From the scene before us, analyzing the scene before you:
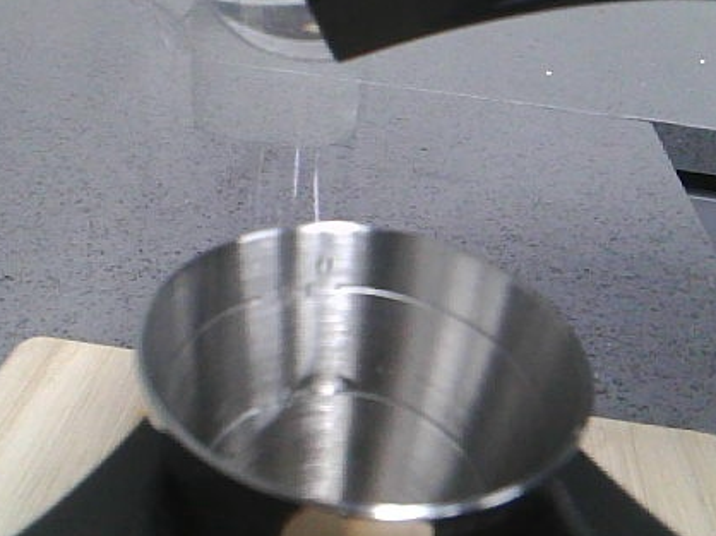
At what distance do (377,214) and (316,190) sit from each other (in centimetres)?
4.5

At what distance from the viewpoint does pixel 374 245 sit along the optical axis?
0.355ft

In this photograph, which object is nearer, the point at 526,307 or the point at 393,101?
the point at 526,307

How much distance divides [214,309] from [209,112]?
51.7 centimetres

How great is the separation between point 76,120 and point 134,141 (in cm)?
5.0

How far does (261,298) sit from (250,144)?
466mm

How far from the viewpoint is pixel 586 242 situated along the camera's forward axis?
1.614ft

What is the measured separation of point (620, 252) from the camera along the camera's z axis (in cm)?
48.6

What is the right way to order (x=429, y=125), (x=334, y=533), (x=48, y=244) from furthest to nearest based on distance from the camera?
(x=429, y=125)
(x=48, y=244)
(x=334, y=533)

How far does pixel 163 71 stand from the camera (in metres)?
0.661

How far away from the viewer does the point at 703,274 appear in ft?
1.559

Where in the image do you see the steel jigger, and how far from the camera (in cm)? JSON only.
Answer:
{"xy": [365, 374], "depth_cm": 11.4}

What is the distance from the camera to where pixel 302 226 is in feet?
0.345

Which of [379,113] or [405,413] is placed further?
[379,113]

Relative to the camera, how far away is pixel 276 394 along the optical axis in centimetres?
11.2

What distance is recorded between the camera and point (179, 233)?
1.479 ft

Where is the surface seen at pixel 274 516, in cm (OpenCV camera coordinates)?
(-0.7, 2.1, 7.5)

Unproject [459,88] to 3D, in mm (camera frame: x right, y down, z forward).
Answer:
(86, -152, 703)
